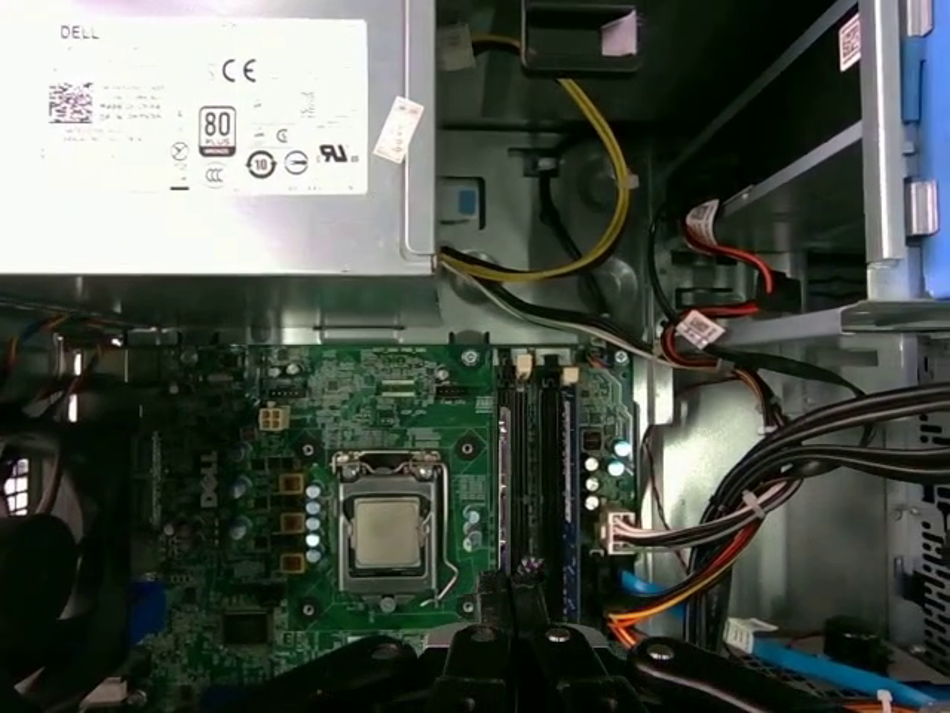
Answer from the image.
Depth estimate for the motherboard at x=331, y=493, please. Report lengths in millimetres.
It's roughly 278 mm from the lens.
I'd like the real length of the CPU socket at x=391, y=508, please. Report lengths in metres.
around 0.066 m
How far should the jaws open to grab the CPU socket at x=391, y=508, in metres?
That'd be about 0.045 m.
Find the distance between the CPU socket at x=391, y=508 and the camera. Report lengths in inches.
Roughly 10.8 in from the viewpoint.
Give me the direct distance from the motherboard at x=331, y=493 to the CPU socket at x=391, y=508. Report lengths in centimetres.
Close to 3.0 cm.
